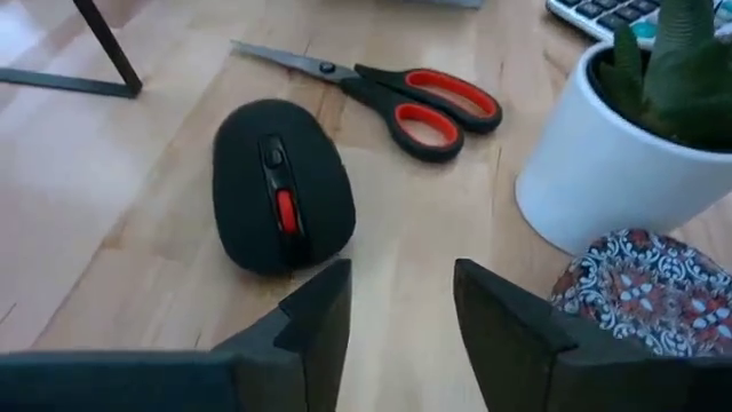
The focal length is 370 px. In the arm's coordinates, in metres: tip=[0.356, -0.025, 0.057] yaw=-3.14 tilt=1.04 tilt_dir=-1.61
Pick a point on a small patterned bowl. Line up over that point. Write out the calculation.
Small patterned bowl: at (646, 285)
Spot straight below the gripper: (384, 343)
Offset right in the picture ≈ 0.090 m
Offset up in the picture ≈ 0.007 m
Picture right, in the arm's axes = (cos(yaw), sin(yaw)) = (cos(-3.14), sin(-3.14)) = (-1.000, -0.002)
Picture up, in the arm's axes = (-sin(yaw), cos(yaw)) = (0.002, -1.000)
Move = offset right × picture right + offset up × picture up = 0.090 × (-1.000, -0.002) + 0.007 × (0.002, -1.000) = (-0.090, -0.007) m
Target = tip + move = (0.356, -0.025) + (-0.090, -0.007) = (0.266, -0.032) m
Length of the move = √((-0.090)² + (-0.007)²) = 0.090 m
Lined up before the move (within 0.02 m)? 0.090 ≥ 0.02, so no
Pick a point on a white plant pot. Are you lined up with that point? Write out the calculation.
White plant pot: at (623, 160)
Spot straight below the gripper: (384, 343)
Offset right in the picture ≈ 0.084 m
Offset up in the picture ≈ 0.045 m
Picture right, in the arm's axes = (cos(yaw), sin(yaw)) = (cos(-3.14), sin(-3.14)) = (-1.000, -0.002)
Picture up, in the arm's axes = (-sin(yaw), cos(yaw)) = (0.002, -1.000)
Move = offset right × picture right + offset up × picture up = 0.084 × (-1.000, -0.002) + 0.045 × (0.002, -1.000) = (-0.084, -0.045) m
Target = tip + move = (0.356, -0.025) + (-0.084, -0.045) = (0.272, -0.070) m
Length of the move = √((-0.084)² + (-0.045)²) = 0.095 m
Lined up (within 0.02 m)? 0.095 ≥ 0.02, so no
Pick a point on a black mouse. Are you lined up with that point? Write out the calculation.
Black mouse: at (280, 182)
Spot straight below the gripper: (384, 343)
Offset right in the picture ≈ -0.047 m
Offset up in the picture ≈ 0.054 m
Picture right, in the arm's axes = (cos(yaw), sin(yaw)) = (cos(-3.14), sin(-3.14)) = (-1.000, -0.002)
Picture up, in the arm's axes = (-sin(yaw), cos(yaw)) = (0.002, -1.000)
Move = offset right × picture right + offset up × picture up = -0.047 × (-1.000, -0.002) + 0.054 × (0.002, -1.000) = (0.047, -0.054) m
Target = tip + move = (0.356, -0.025) + (0.047, -0.054) = (0.403, -0.079) m
Length of the move = √(0.047² + (-0.054)²) = 0.072 m
Lined up (within 0.02 m)? 0.072 ≥ 0.02, so no
